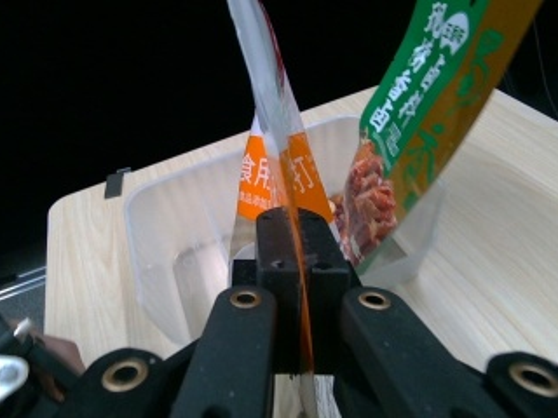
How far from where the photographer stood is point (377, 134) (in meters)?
0.322

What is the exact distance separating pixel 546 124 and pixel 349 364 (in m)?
0.517

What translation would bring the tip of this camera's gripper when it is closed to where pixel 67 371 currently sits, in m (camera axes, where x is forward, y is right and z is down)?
(0.067, -0.105, 0.075)

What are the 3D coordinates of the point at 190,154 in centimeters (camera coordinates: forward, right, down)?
(50.8, -12.0, -7.5)

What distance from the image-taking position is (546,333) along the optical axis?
11.90 inches

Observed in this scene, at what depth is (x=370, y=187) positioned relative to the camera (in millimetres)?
306

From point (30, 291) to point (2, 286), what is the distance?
101 mm

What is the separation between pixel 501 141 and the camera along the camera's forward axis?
45.7cm

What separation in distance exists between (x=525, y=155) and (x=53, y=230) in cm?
54.6

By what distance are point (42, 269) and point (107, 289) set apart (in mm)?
1035

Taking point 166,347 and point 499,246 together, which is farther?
point 499,246

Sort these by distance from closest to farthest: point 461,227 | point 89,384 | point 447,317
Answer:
1. point 89,384
2. point 447,317
3. point 461,227

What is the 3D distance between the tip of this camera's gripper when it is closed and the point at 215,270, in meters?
0.269

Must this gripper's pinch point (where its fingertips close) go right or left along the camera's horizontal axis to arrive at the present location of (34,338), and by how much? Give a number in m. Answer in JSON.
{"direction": "left", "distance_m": 0.123}

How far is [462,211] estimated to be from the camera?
39.1 cm

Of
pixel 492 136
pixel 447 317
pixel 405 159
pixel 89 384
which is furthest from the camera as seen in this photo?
pixel 492 136

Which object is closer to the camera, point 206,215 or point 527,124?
point 206,215

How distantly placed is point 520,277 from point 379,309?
328mm

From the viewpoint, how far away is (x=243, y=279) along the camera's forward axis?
0.288ft

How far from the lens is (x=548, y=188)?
0.402 m

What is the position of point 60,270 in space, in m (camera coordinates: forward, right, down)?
(0.389, -0.236, 0.067)

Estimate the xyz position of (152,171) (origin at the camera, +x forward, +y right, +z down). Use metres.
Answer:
(0.490, -0.168, -0.050)

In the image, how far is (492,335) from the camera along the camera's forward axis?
30.4 cm

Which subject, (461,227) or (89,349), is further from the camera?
(461,227)

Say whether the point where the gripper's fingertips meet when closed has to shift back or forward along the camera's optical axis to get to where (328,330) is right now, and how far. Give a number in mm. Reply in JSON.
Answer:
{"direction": "back", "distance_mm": 34}

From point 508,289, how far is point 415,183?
0.155 metres

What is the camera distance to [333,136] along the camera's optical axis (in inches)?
14.83
